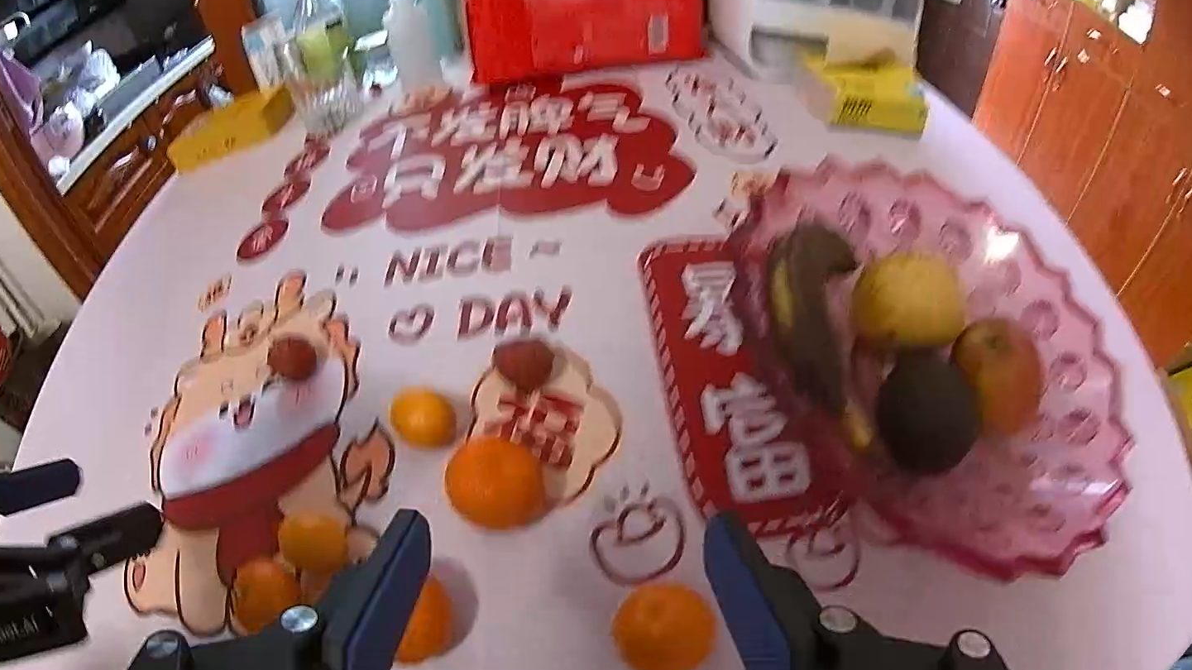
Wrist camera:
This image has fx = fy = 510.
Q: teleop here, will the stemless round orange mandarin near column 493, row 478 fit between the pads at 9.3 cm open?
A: Yep
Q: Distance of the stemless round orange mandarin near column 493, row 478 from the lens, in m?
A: 0.211 m from the camera.
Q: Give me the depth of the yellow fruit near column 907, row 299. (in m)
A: Its depth is about 0.221 m.
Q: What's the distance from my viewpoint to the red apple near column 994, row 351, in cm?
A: Depth: 20.1 cm.
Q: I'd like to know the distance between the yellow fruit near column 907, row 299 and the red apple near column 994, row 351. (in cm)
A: About 6.2 cm.
